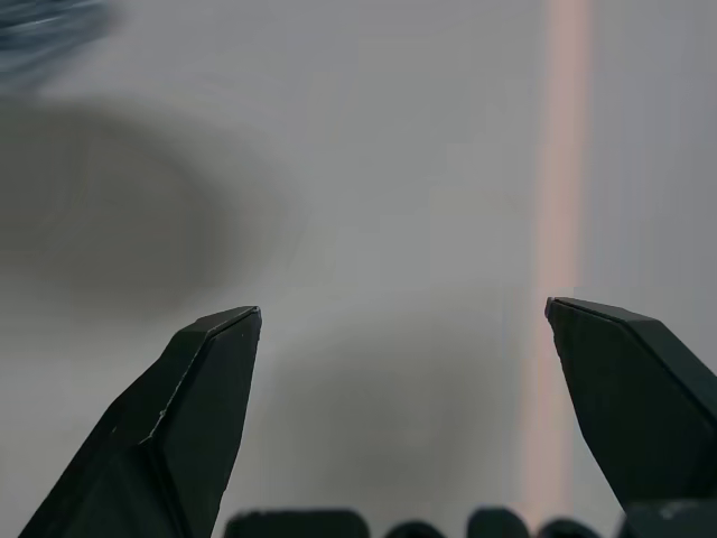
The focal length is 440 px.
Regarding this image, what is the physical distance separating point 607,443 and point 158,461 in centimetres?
7.6

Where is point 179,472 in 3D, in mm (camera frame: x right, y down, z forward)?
(-25, 29, 62)

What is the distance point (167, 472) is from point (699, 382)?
7.7 centimetres

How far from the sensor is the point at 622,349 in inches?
2.98

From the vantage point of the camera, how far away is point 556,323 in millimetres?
99

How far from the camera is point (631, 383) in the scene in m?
0.073

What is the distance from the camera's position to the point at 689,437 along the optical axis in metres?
0.062

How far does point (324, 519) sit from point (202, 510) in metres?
0.026

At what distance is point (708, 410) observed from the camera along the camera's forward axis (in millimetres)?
60

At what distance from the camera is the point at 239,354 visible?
89mm

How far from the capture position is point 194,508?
0.067 m

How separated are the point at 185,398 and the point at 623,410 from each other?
0.072 metres

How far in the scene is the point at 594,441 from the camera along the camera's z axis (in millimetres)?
83

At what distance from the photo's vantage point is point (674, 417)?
64 mm

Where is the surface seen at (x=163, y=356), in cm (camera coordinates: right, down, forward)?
(-3.1, 1.4, 7.2)

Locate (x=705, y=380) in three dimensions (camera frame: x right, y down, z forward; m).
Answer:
(0.052, 0.017, 0.064)
